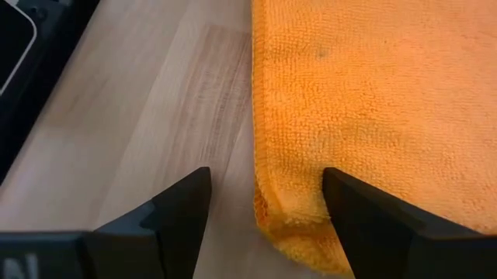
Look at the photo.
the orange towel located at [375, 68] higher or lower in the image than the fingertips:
Higher.
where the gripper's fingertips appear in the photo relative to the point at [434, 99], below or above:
Below.
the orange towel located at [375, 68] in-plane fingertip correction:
0.053 metres right and 0.045 metres up.
